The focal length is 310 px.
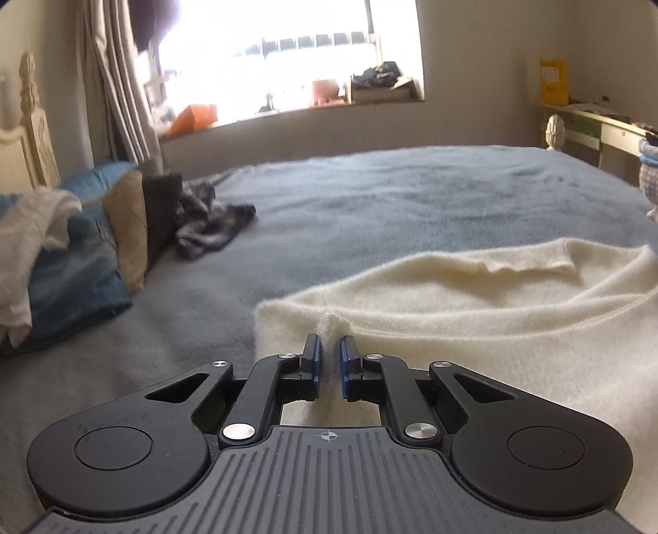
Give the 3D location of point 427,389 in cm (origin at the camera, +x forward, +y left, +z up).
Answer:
(8.8, -3.0, -3.7)

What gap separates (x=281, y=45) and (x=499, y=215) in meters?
2.137

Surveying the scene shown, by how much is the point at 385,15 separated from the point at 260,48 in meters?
0.919

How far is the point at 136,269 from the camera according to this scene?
37.9 centimetres

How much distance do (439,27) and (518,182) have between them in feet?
4.197

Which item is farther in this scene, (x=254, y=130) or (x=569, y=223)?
(x=254, y=130)

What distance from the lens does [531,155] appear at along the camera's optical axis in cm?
71.9

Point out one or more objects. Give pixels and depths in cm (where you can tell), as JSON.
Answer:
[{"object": "cluttered window sill", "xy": [288, 112]}, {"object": "cream knitted sweater", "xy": [473, 312]}, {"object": "side table", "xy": [592, 127]}, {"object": "crumpled dark plaid garment", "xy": [206, 226], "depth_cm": 47.3}, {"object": "grey-blue bed", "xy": [370, 197], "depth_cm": 51.2}]

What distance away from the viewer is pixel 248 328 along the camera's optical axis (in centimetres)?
26.6

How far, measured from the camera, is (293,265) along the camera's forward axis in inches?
13.86

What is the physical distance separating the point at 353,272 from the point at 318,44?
218.1cm

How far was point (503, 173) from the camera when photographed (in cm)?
58.2

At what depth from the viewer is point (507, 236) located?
0.356 meters

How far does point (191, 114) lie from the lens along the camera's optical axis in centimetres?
136.3

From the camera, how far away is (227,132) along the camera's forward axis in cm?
141.0

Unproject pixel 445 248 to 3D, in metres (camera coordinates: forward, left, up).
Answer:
(0.347, -0.136, 0.026)

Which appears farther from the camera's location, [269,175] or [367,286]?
[269,175]

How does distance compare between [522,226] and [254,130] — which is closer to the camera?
[522,226]
